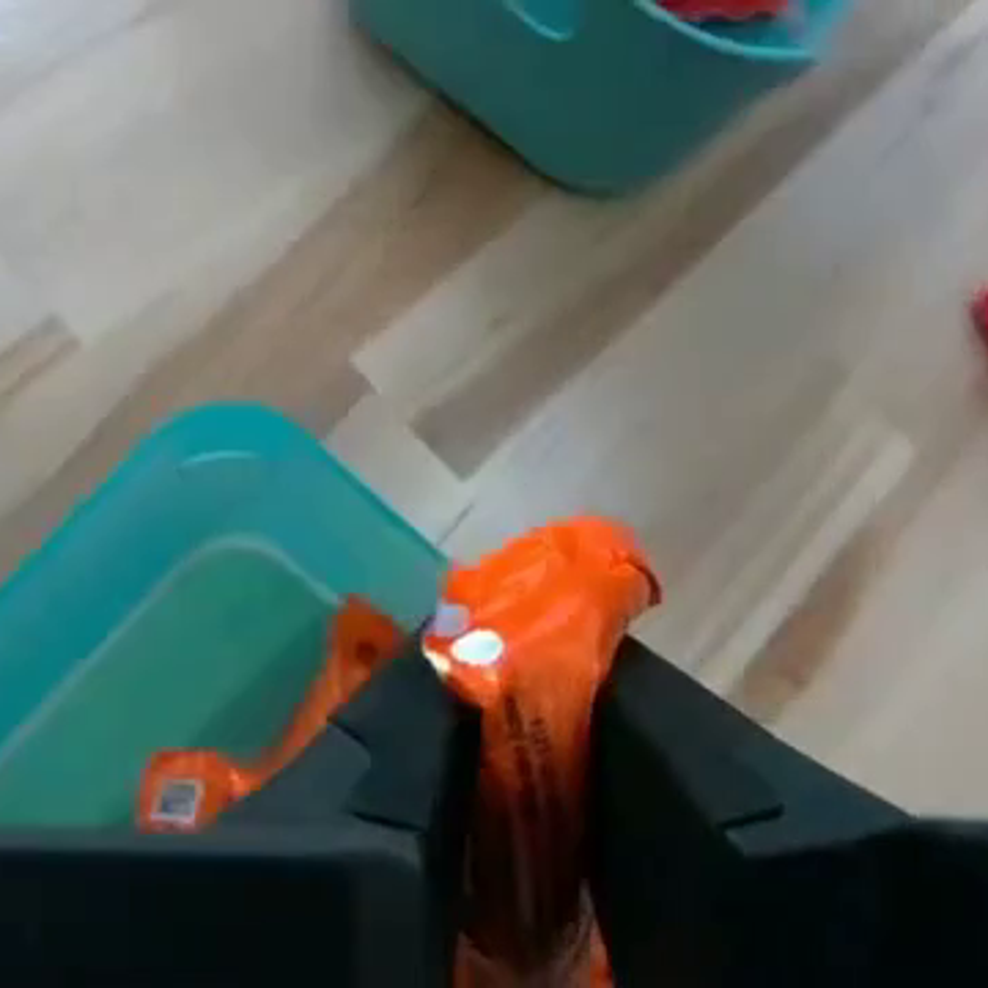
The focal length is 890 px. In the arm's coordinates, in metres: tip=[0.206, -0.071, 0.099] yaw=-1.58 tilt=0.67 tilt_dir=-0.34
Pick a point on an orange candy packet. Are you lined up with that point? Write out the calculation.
Orange candy packet: at (550, 588)
Spot straight below the gripper: (372, 704)
Gap right in the image ~ -0.006 m (measured in the arm's xy plane; from this camera angle, the point appears right of the landing spot)
Gap up in the image ~ 0.004 m
Image right, in the arm's axes = (cos(yaw), sin(yaw)) = (cos(-1.58), sin(-1.58)) = (-0.009, -1.000)
Image up, in the arm's axes = (-sin(yaw), cos(yaw)) = (1.000, -0.009)
Move = gap right * image right + gap up * image up = -0.006 * (-0.009, -1.000) + 0.004 * (1.000, -0.009) = (0.004, 0.006) m
Goal = tip + move = (0.206, -0.071) + (0.004, 0.006) = (0.210, -0.065) m
Distance to move = sqrt(0.004**2 + 0.006**2) = 0.007 m
Lined up (within 0.02 m)? 0.007 < 0.02, so yes
